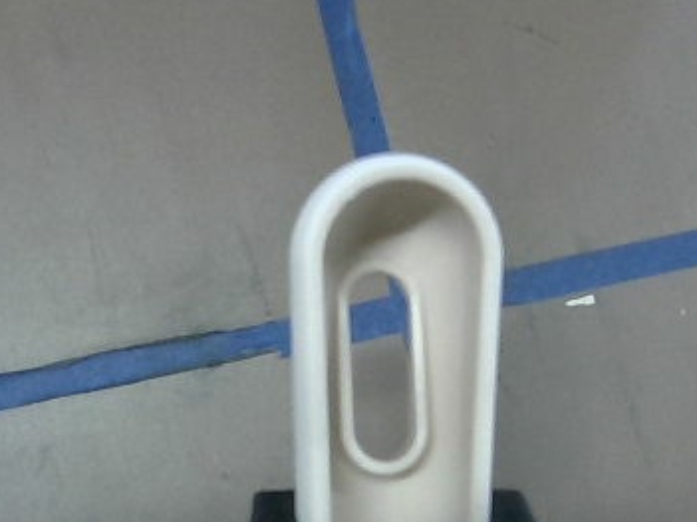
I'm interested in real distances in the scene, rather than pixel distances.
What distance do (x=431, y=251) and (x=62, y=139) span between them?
0.434 ft

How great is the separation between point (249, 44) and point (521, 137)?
0.08 m

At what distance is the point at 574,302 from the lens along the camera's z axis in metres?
0.25

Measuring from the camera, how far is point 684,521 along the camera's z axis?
23.5cm

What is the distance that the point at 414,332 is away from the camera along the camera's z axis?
15.9 centimetres

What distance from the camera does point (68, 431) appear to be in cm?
22.5

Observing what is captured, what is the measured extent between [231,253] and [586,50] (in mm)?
117

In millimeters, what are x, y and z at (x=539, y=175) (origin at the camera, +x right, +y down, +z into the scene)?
(52, -23, 256)

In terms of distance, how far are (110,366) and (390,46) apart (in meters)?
0.12

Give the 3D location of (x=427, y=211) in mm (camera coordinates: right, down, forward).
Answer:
(13, -8, 149)

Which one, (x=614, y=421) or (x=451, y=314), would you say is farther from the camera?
(x=614, y=421)

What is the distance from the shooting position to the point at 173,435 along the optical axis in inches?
8.97

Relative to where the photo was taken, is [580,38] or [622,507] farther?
[580,38]

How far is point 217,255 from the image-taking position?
9.51 inches

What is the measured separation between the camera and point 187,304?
9.33 inches

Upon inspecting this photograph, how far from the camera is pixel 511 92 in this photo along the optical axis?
262 millimetres

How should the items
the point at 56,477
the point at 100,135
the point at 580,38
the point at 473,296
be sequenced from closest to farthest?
the point at 473,296, the point at 56,477, the point at 100,135, the point at 580,38
